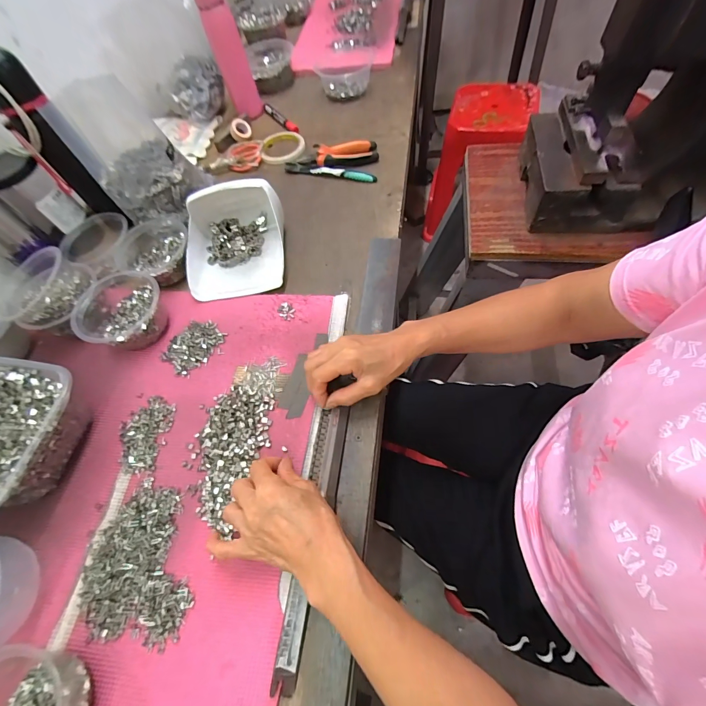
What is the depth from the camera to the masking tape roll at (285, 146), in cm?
70.6
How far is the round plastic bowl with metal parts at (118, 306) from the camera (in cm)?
48.2
